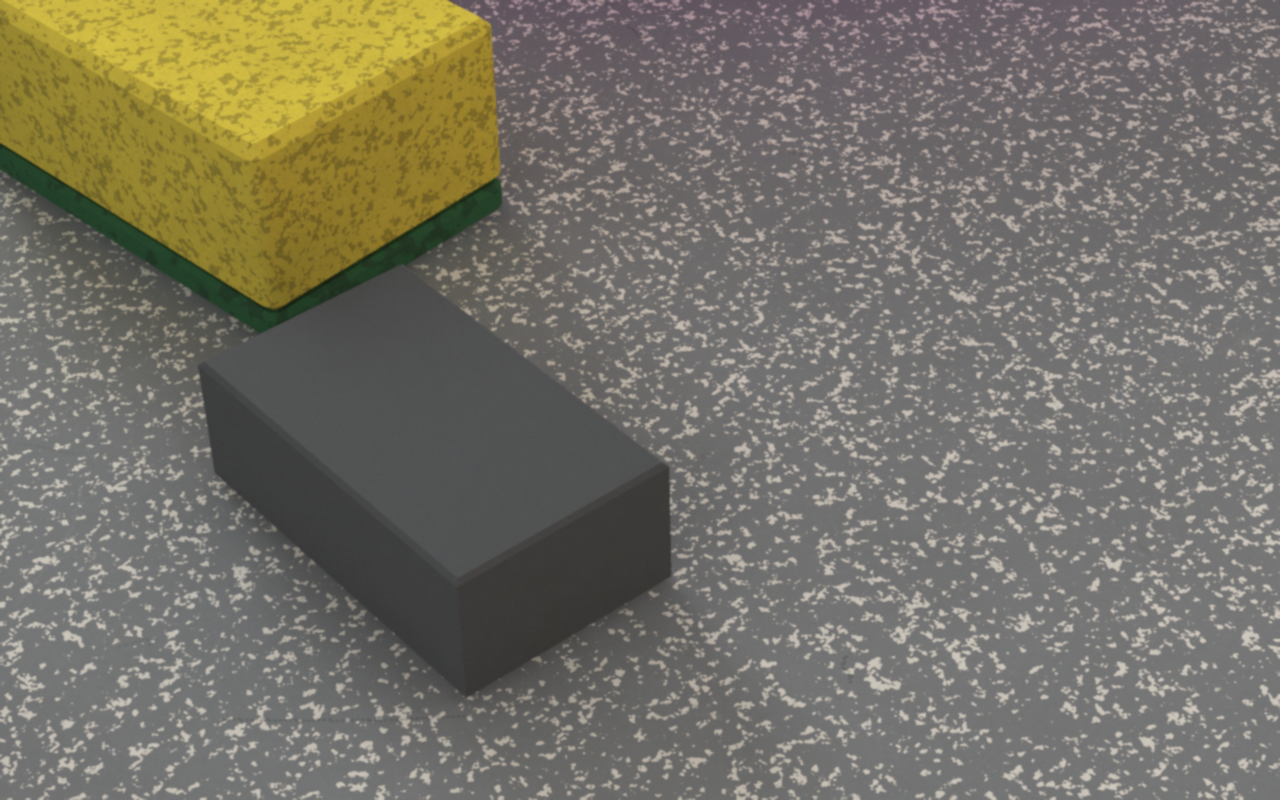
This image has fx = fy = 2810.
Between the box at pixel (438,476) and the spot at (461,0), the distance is 17.6cm.
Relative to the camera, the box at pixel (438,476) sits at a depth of 41.8cm.
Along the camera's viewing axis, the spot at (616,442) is 42.3cm out.
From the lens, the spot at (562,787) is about 40.2cm away.
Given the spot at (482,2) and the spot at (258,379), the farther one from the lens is the spot at (482,2).
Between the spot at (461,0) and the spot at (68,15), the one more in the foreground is the spot at (68,15).
